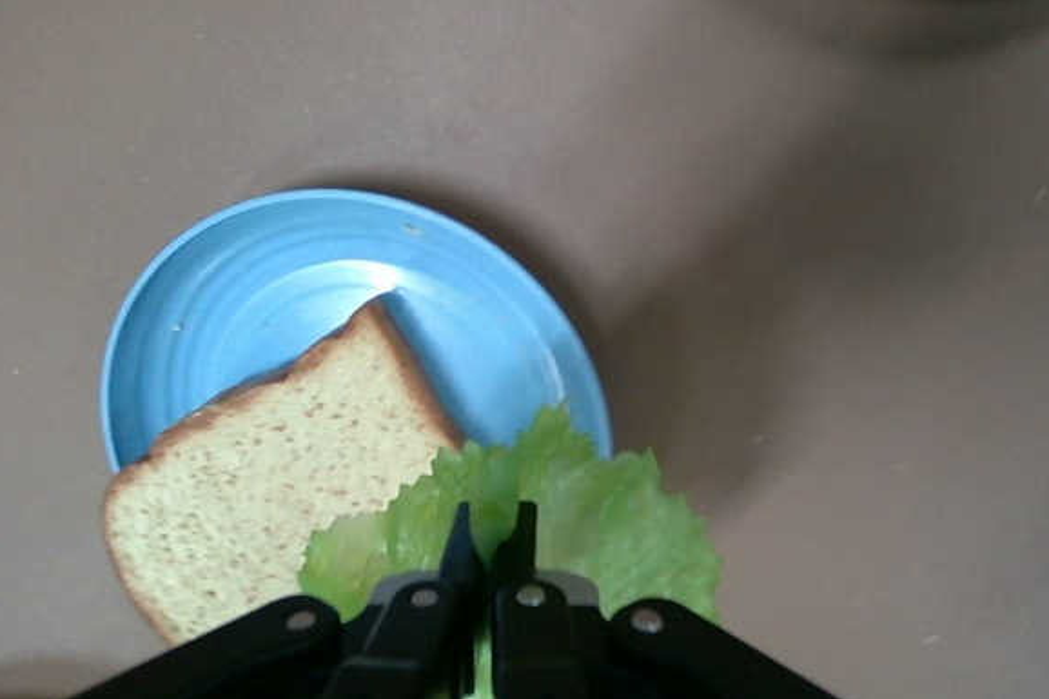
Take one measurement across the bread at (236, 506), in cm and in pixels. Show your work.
Actual span ≈ 14.1 cm
Endpoints: (122, 579), (430, 384)
Span in the image = sqrt((430 - 122)^2 + (579 - 384)^2) = 365 px
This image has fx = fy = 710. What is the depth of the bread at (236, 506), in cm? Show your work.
Depth = focal length * actual span / span in the image = 710 * 14.1 / 365 = 27.4 cm
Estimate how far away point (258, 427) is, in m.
0.26
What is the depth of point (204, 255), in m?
0.26
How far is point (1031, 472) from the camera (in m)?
0.27
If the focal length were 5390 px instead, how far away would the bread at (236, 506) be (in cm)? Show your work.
Depth = focal length * actual span / span in the image = 5390 * 14.1 / 365 = 208.2 cm
